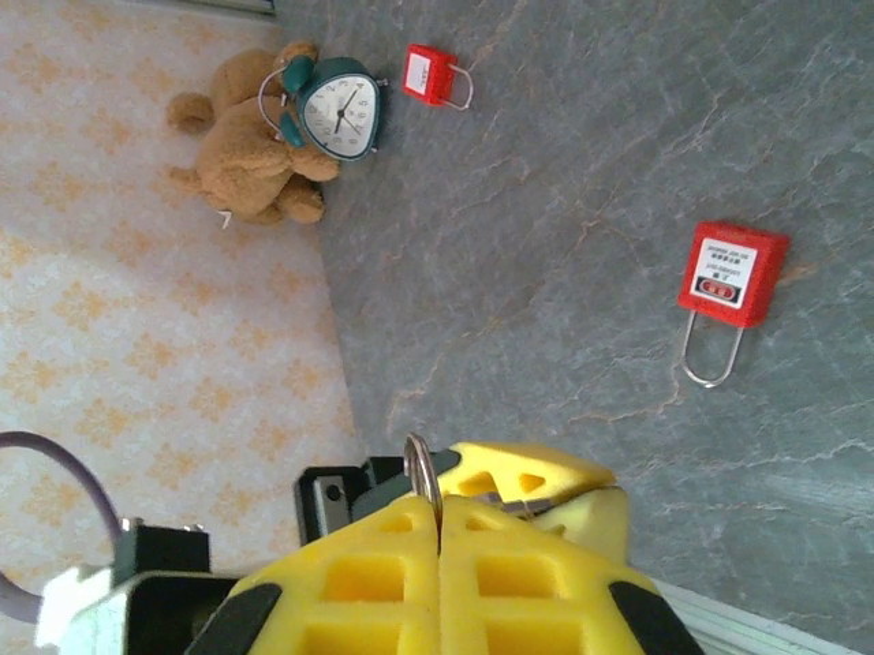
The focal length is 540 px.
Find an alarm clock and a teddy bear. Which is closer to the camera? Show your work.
Alarm clock: at (335, 92), depth ≈ 49.5 cm
Teddy bear: at (250, 176), depth ≈ 59.5 cm
Compare the depths: 49.5 < 59.5
Closer to the camera: alarm clock
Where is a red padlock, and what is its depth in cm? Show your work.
Location: (429, 71)
Edge pixels: (434, 105), (444, 52)
Size in the image = √((444 - 434)² + (105 - 52)²) = 54 px
True size ≈ 4.1 cm
Depth = focal length · true size / size in the image = 540 · 4.1 / 54 = 41.0 cm
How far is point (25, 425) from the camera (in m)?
0.584
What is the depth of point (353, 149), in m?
0.529
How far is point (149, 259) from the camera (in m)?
0.666
